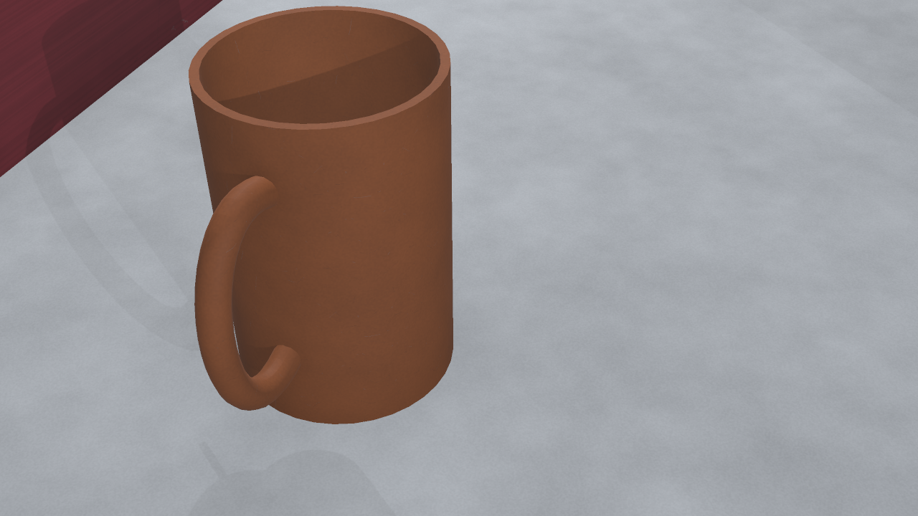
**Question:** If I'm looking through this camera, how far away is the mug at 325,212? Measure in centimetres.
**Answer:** roughly 29.6 cm

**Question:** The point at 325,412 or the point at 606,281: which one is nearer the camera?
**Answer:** the point at 325,412

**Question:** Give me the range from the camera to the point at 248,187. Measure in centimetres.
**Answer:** roughly 28.4 cm

